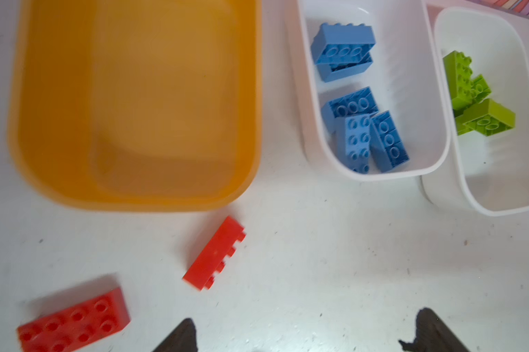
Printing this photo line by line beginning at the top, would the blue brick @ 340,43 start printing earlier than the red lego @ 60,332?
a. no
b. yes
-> b
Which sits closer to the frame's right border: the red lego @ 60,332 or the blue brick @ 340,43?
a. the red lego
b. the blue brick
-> b
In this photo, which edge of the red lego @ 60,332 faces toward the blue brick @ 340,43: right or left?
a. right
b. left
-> a
